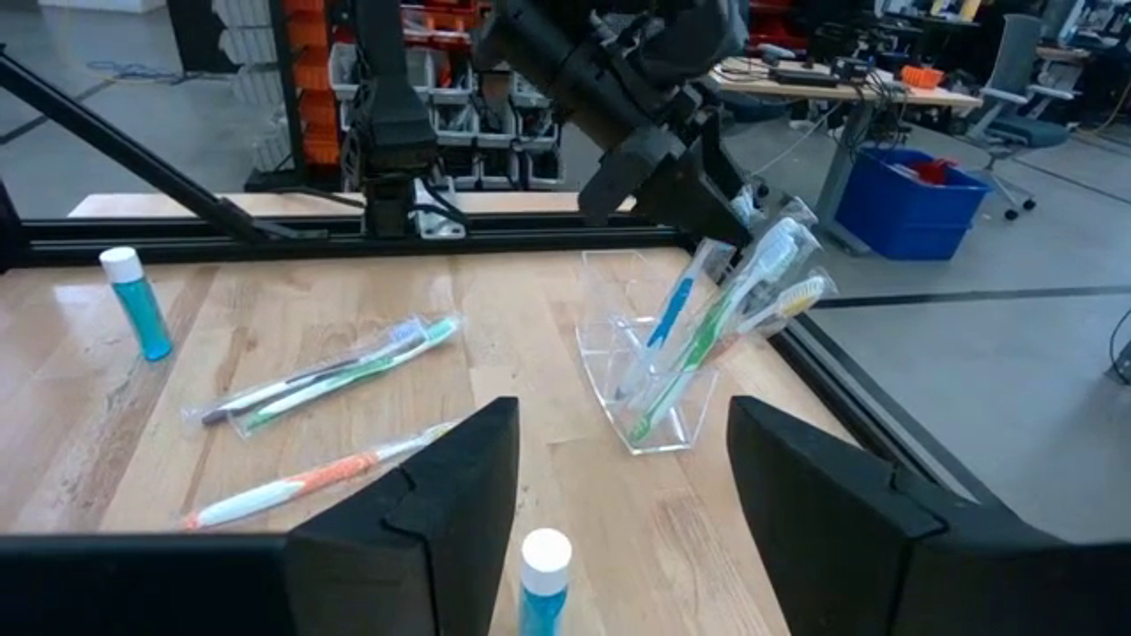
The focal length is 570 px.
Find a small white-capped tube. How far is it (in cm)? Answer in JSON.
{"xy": [543, 571], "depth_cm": 25.0}
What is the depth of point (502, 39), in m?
0.344
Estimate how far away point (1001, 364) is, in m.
2.152
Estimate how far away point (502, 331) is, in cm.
54.7
